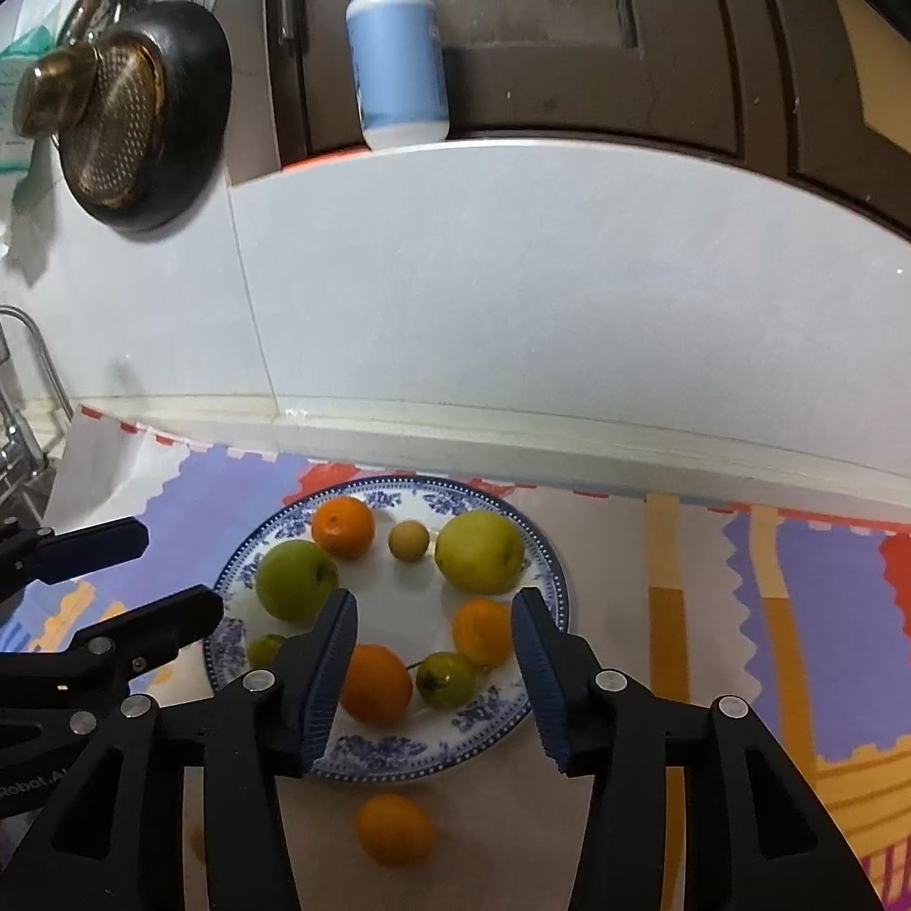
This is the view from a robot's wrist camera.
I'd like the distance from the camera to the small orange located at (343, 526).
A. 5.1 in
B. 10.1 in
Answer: B
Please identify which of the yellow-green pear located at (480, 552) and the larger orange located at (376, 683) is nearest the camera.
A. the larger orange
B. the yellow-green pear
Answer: A
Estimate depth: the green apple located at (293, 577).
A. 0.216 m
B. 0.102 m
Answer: A
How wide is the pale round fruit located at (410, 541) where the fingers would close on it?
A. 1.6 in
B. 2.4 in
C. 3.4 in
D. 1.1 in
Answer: D
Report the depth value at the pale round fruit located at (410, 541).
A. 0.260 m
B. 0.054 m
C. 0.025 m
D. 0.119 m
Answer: A
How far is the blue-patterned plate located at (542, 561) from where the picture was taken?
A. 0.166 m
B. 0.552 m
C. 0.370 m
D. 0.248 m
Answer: D
